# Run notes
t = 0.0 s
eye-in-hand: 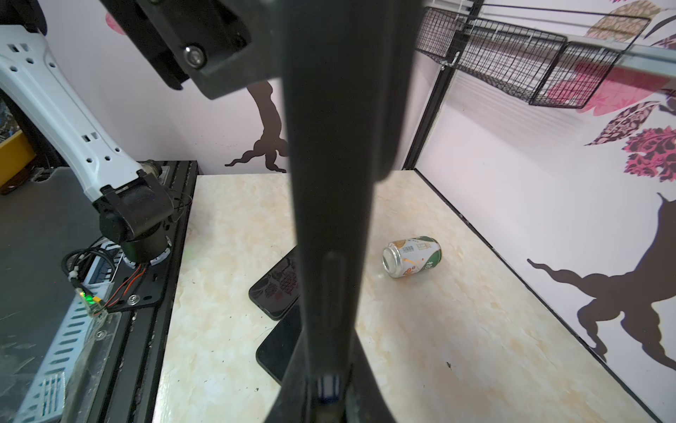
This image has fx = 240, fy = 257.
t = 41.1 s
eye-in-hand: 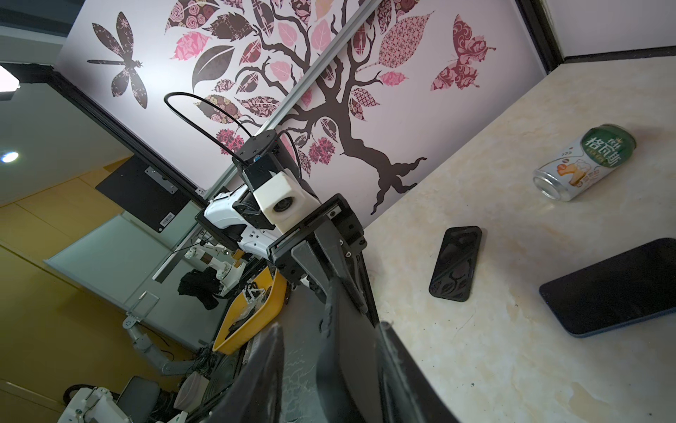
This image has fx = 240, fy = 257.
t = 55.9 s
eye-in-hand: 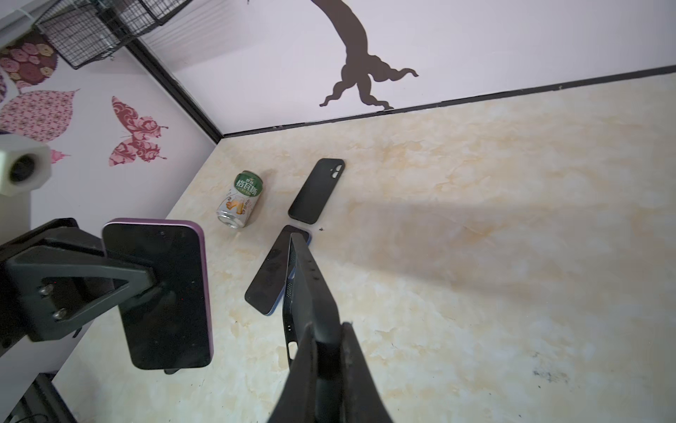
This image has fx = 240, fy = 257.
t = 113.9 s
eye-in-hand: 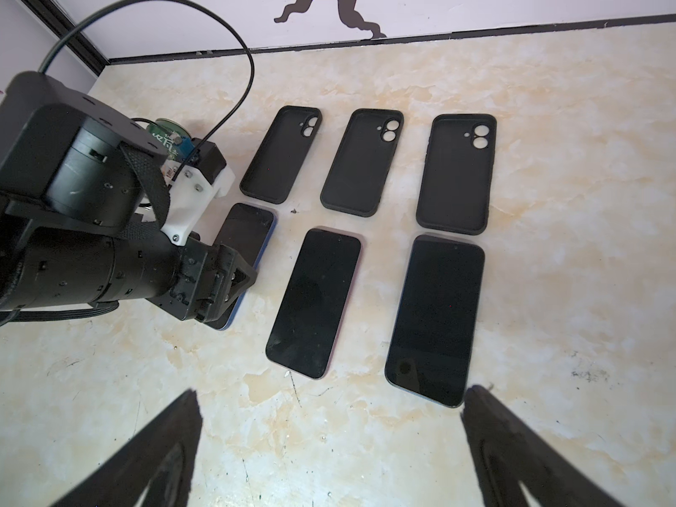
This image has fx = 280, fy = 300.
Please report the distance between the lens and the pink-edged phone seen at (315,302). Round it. approximately 31 cm
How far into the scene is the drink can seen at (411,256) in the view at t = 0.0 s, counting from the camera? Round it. approximately 46 cm
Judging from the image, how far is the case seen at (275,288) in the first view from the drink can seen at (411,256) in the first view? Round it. approximately 26 cm
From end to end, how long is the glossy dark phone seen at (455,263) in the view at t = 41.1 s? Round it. approximately 15 cm
